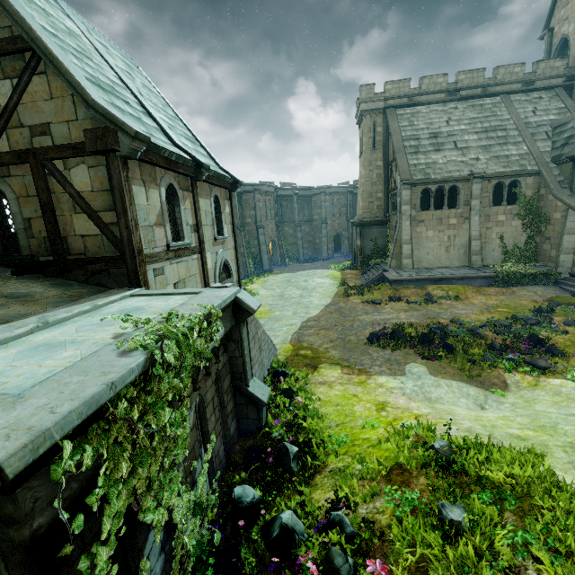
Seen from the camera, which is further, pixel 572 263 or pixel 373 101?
pixel 373 101

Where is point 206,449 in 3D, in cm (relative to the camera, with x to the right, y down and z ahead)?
(-164, 327, 580)

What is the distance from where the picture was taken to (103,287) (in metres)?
7.69

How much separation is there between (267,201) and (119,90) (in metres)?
26.8

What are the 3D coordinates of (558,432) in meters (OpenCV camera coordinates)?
(5.67, 3.04, 6.02)

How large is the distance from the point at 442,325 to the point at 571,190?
1559 centimetres

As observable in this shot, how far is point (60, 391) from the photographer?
2740mm

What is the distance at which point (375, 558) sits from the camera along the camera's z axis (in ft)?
13.6

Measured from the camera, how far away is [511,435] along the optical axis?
19.8 feet

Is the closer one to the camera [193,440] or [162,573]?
[162,573]

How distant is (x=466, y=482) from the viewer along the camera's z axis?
482 cm

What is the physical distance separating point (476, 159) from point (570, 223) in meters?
7.57

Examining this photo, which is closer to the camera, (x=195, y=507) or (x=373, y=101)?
(x=195, y=507)

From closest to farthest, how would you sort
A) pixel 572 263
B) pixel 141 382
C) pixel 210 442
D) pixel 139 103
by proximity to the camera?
1. pixel 141 382
2. pixel 210 442
3. pixel 139 103
4. pixel 572 263

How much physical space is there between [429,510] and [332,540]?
4.93 ft

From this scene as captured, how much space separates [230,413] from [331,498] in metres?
2.98

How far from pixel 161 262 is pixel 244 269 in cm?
2275

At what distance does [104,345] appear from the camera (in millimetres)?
4023

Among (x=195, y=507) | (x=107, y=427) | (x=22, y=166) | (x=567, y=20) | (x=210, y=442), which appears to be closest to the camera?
(x=107, y=427)

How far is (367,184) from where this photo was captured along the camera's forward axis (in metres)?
27.5

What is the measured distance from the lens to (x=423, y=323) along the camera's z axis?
46.5 ft

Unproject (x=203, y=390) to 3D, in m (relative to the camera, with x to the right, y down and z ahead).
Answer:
(-1.66, 2.04, 5.69)

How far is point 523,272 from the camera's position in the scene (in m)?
18.7
